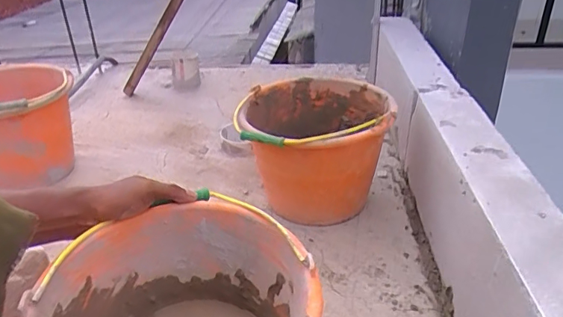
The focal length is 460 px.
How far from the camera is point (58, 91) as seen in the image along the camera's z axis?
105.2 cm

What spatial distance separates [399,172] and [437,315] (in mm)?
430

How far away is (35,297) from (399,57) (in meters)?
1.144

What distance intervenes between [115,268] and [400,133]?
822 mm

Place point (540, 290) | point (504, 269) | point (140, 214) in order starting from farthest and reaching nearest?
1. point (140, 214)
2. point (504, 269)
3. point (540, 290)

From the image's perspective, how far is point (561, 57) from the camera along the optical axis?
2105mm

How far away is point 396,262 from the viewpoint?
0.848m

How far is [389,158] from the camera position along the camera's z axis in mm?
1212

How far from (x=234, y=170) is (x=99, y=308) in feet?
1.956

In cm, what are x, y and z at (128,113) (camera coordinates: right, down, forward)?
(-48.6, -14.4, 148.0)

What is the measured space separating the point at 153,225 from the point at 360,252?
417mm

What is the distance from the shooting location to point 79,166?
1.176 metres

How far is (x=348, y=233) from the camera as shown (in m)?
0.931

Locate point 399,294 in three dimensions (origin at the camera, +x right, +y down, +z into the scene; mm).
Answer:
(196, 226, 776)

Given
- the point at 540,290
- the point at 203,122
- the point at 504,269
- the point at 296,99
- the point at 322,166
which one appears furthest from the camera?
the point at 203,122

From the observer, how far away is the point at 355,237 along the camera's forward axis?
921 mm

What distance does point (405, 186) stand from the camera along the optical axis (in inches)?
41.17

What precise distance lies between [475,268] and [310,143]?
12.42 inches

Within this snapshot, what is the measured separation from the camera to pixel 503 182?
0.655m

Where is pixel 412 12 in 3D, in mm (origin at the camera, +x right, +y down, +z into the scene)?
(509, -568, 1808)

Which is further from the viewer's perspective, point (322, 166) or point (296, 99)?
point (296, 99)

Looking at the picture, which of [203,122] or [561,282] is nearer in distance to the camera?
[561,282]

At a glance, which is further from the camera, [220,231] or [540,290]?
[220,231]
